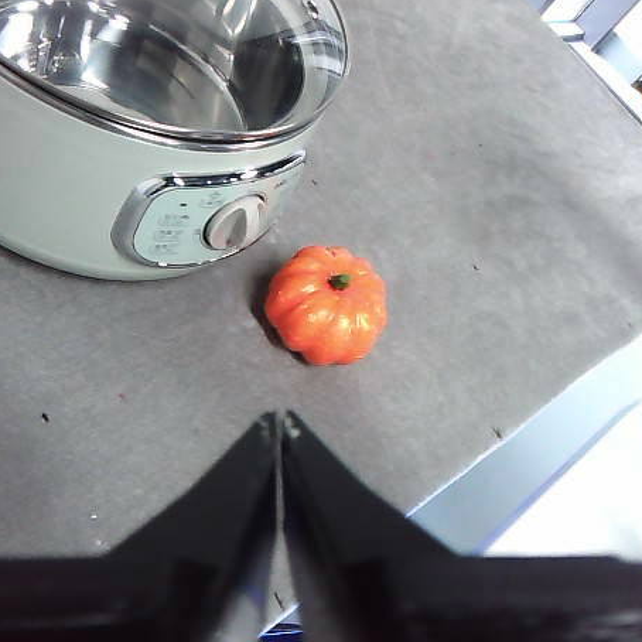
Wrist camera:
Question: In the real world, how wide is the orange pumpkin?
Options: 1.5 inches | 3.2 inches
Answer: 3.2 inches

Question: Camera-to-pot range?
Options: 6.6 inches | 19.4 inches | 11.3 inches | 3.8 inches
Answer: 11.3 inches

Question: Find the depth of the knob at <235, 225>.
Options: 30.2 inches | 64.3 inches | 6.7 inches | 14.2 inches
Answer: 14.2 inches

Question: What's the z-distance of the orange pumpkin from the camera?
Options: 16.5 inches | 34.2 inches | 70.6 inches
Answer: 16.5 inches

